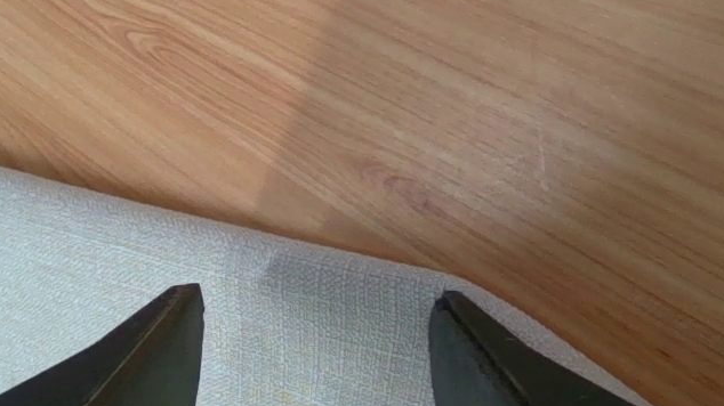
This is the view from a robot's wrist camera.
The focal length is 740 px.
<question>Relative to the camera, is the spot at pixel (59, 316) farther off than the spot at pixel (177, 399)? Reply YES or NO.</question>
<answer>YES.</answer>
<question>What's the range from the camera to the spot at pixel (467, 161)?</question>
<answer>6.0 inches.</answer>
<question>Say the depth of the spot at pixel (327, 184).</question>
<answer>6.6 inches.</answer>
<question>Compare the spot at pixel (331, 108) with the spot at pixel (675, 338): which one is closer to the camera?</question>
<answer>The spot at pixel (675, 338).</answer>
